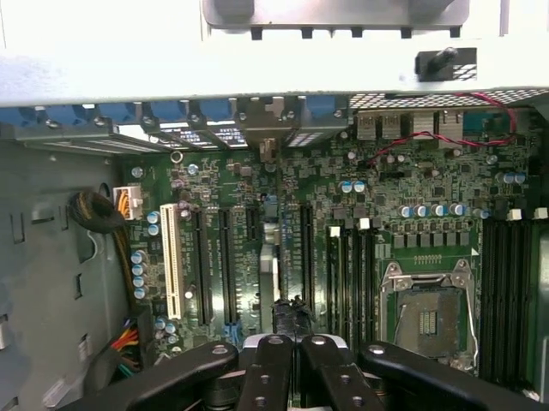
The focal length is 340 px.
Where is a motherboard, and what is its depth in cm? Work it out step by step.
Pixel: (344, 231)
Opposite edges: (132, 248), (527, 244)
Size in pixels = √((527 − 132)² + (248 − 244)²) = 395 px
Physical size ≈ 30.9 cm
Distance = focal length × physical size / size in pixels = 340 × 30.9 / 395 = 26.6 cm
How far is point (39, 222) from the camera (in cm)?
17.0
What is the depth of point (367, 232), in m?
0.257
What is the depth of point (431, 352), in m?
0.271
